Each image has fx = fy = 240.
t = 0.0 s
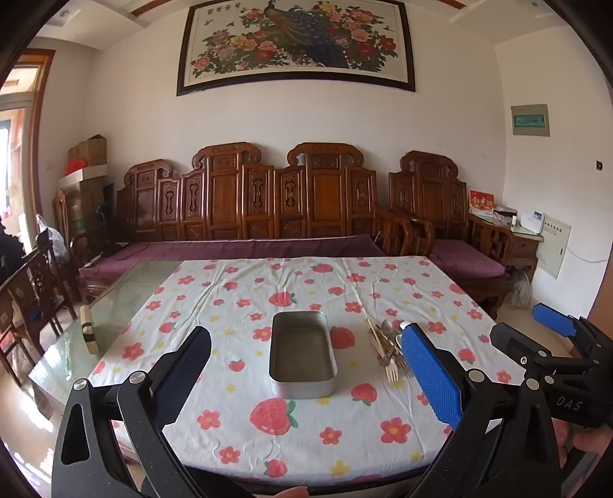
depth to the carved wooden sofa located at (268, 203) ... 5.1 feet
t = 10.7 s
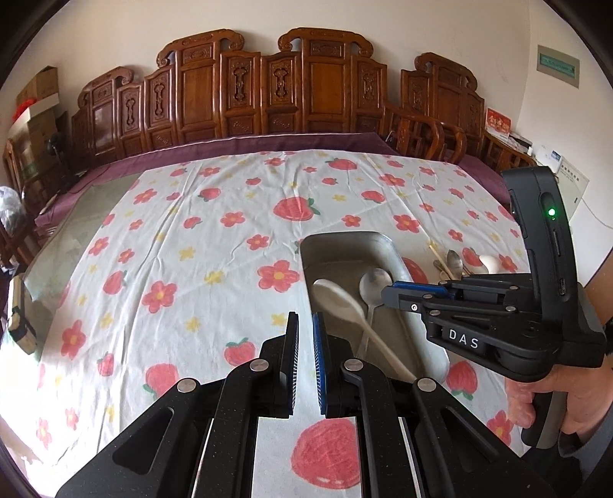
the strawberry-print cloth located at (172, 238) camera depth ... 1.2 feet
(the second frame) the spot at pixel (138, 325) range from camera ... 0.8 feet
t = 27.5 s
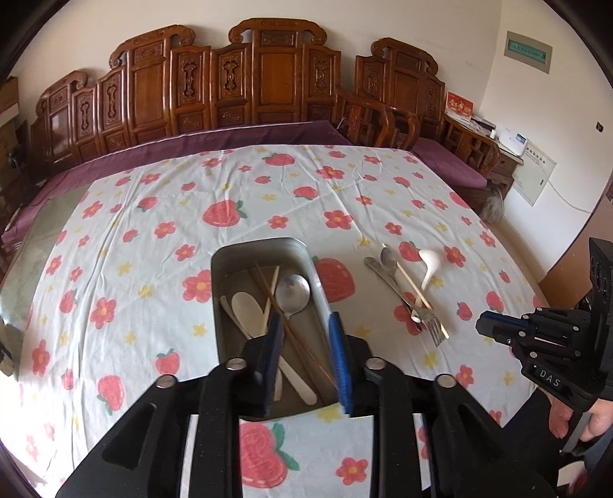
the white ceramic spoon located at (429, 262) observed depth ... 1.1 feet
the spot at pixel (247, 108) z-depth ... 3.3 feet
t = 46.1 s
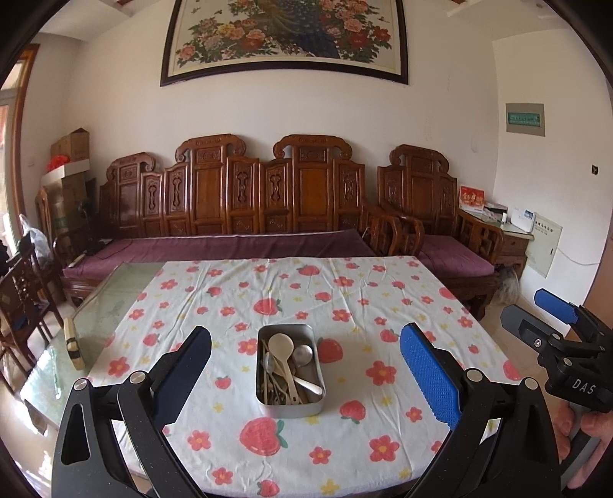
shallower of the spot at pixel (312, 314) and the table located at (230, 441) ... the table located at (230, 441)
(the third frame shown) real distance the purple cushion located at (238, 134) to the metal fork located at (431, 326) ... 3.5 feet
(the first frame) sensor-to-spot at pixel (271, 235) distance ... 5.2 feet
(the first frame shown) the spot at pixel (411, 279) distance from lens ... 2.6 feet
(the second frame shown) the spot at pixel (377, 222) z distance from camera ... 1.3 feet
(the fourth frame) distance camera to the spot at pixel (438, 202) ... 5.1 feet
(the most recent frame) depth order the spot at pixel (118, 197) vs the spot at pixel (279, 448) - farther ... the spot at pixel (118, 197)
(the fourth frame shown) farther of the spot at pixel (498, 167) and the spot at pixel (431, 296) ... the spot at pixel (498, 167)
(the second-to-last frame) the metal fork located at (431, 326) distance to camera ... 0.9 feet
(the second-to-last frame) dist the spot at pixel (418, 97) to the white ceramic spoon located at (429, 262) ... 4.7 feet
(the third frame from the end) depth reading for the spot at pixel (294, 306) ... 0.9 feet
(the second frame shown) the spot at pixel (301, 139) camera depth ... 3.4 feet
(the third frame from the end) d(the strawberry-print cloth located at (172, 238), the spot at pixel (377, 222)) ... 1.2 feet
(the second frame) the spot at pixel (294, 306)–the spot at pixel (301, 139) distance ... 3.2 feet
